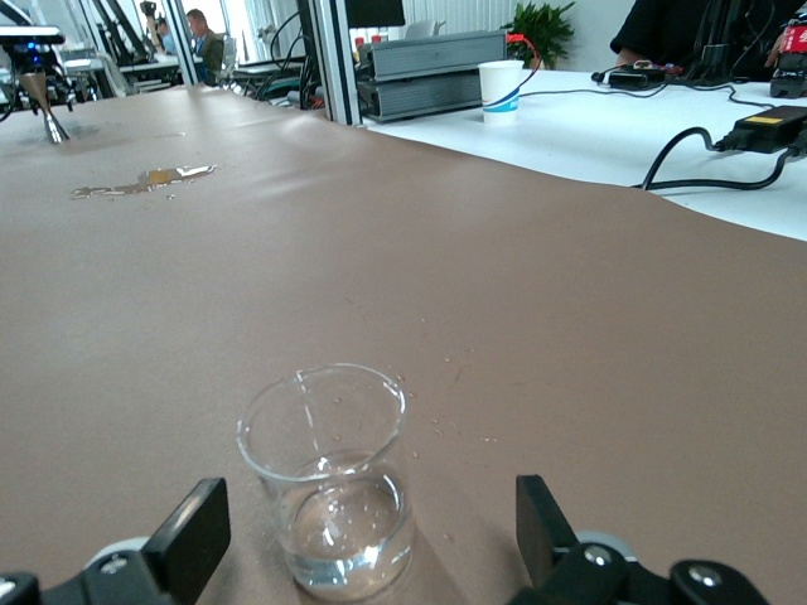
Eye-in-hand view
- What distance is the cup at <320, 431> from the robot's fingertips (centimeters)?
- Around 5.9 centimeters, I'd say.
